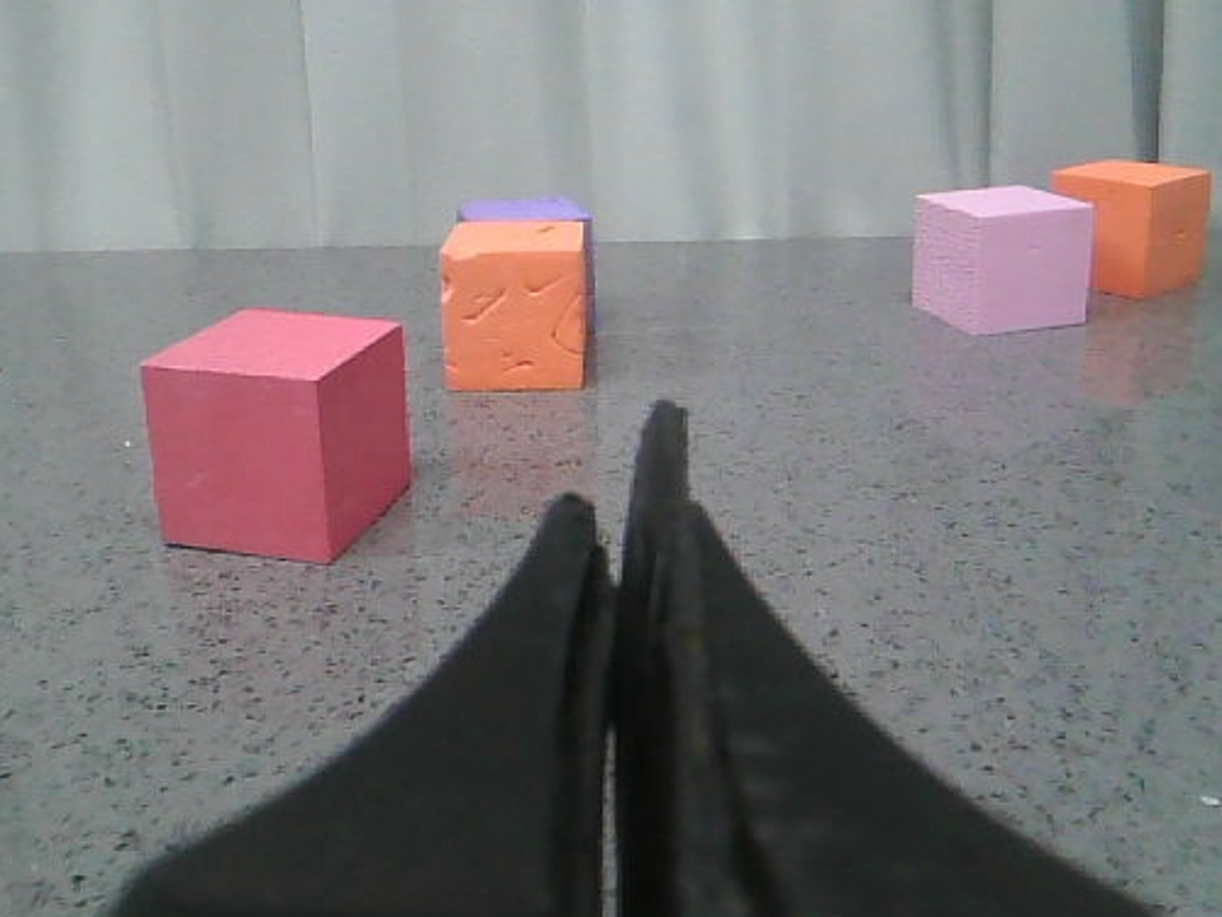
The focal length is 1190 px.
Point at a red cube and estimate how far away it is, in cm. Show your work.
Pixel: (276, 408)
Opposite edges: (153, 444), (409, 429)
Size in the image = sqrt((409 - 153)**2 + (444 - 429)**2) = 256 px
Actual size ~ 8.1 cm
Distance from the camera = focal length * actual size / size in the image = 1190 * 8.1 / 256 = 37.7 cm
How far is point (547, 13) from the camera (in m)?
0.76
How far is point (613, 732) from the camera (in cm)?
10.8
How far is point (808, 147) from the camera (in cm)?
77.9
